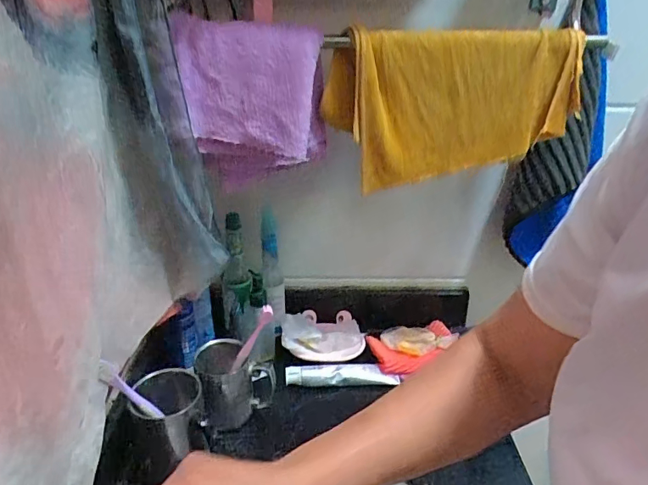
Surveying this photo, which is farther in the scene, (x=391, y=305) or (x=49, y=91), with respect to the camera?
(x=391, y=305)

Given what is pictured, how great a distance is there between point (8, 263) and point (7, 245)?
0.044 ft

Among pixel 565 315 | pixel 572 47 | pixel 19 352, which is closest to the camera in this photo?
pixel 565 315

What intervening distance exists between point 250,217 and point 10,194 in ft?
1.217

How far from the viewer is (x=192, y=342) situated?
734 millimetres

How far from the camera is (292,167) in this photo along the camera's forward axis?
64.2 cm

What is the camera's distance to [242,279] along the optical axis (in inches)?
31.86

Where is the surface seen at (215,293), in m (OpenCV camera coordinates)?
(-0.185, 0.088, 0.815)

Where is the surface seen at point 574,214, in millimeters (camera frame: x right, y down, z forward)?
(162, -18, 307)

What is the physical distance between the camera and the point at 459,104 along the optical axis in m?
0.592

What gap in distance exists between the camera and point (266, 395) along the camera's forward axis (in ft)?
2.224

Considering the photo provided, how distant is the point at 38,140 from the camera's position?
0.392 metres

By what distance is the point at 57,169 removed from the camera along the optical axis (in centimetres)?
41.4

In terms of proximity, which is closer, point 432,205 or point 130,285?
point 130,285

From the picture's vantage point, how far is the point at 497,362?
0.387 m

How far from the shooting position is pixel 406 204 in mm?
804

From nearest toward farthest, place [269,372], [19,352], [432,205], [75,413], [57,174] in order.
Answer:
[19,352] → [57,174] → [75,413] → [269,372] → [432,205]

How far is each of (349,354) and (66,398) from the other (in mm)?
456

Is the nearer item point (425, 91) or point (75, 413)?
point (75, 413)

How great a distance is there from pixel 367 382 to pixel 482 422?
0.384 m

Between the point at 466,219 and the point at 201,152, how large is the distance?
1.549 feet

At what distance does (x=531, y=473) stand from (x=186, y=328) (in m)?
0.492

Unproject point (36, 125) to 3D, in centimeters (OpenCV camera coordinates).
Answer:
(-23.5, -9.6, 39.0)
